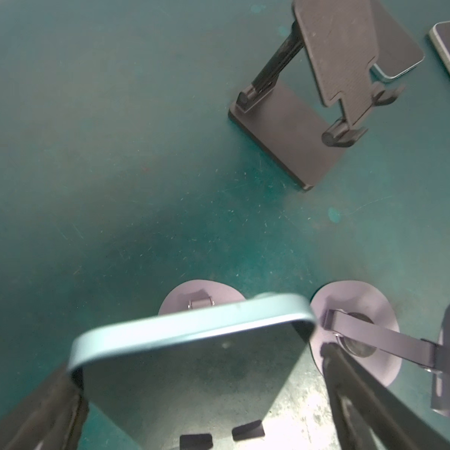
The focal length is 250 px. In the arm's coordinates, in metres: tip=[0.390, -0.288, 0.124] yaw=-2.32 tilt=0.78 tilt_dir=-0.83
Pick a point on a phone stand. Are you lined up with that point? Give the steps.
Phone stand: pixel (194, 298)
Where the gripper would land, going straight down: (205, 361)
Gap right in the image ≈ 0.001 m
Gap up in the image ≈ 0.023 m
Image right, in the arm's axes = (cos(yaw), sin(yaw)) = (cos(-2.32), sin(-2.32)) = (-0.681, -0.732)
Image up, in the arm's axes = (-sin(yaw), cos(yaw)) = (0.732, -0.681)
Move = gap right × image right + gap up × image up = 0.001 × (-0.681, -0.732) + 0.023 × (0.732, -0.681) = (0.016, -0.016) m
Target = tip + move = (0.390, -0.288) + (0.016, -0.016) = (0.406, -0.304) m
Distance to move = √(0.016² + (-0.016)²) = 0.023 m
Lined up (within 0.02 m)? 0.023 ≥ 0.02, so no
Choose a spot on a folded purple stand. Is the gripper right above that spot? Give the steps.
Folded purple stand: pixel (355, 338)
Where the gripper would land, going straight down: (205, 361)
Gap right in the image ≈ 0.125 m
Gap up in the image ≈ -0.007 m, after correcting for the viewing angle (in raw pixels, the point is above the landing spot)
Image right, in the arm's axes = (cos(yaw), sin(yaw)) = (cos(-2.32), sin(-2.32)) = (-0.681, -0.732)
Image up, in the arm's axes = (-sin(yaw), cos(yaw)) = (0.732, -0.681)
Move = gap right × image right + gap up × image up = 0.125 × (-0.681, -0.732) + (-0.007) × (0.732, -0.681) = (-0.090, -0.087) m
Target = tip + move = (0.390, -0.288) + (-0.090, -0.087) = (0.300, -0.375) m
Distance to move = √((-0.090)² + (-0.087)²) = 0.125 m
Lined up (within 0.02 m)? 0.125 ≥ 0.02, so no
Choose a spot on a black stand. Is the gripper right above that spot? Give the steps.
Black stand: pixel (300, 128)
Where the gripper would land, going straight down: (205, 361)
Gap right in the image ≈ 0.108 m
Gap up in the image ≈ 0.179 m
Image right, in the arm's axes = (cos(yaw), sin(yaw)) = (cos(-2.32), sin(-2.32)) = (-0.681, -0.732)
Image up, in the arm's axes = (-sin(yaw), cos(yaw)) = (0.732, -0.681)
Move = gap right × image right + gap up × image up = 0.108 × (-0.681, -0.732) + 0.179 × (0.732, -0.681) = (0.057, -0.201) m
Target = tip + move = (0.390, -0.288) + (0.057, -0.201) = (0.447, -0.489) m
Distance to move = √(0.057² + (-0.201)²) = 0.209 m
Lined up (within 0.02 m)? 0.209 ≥ 0.02, so no
